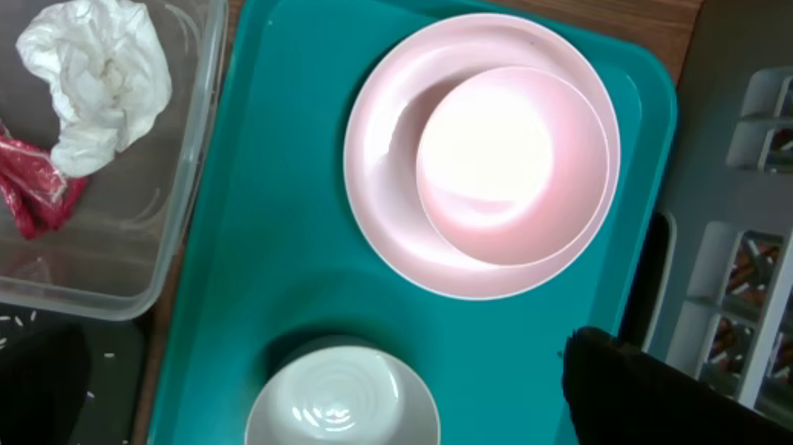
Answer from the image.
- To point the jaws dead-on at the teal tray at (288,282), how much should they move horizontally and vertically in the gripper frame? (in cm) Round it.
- To center the teal tray at (288,282) on the tool axis, the gripper moves 3 cm to the left and 14 cm down.
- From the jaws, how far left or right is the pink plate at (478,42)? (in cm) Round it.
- The TCP must translate sideways to align with the pink plate at (478,42), by 10 cm to the right.
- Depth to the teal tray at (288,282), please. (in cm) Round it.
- The teal tray at (288,282) appears at a camera distance of 34 cm.
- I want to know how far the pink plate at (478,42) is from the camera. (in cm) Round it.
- The distance between the lens and the pink plate at (478,42) is 32 cm.
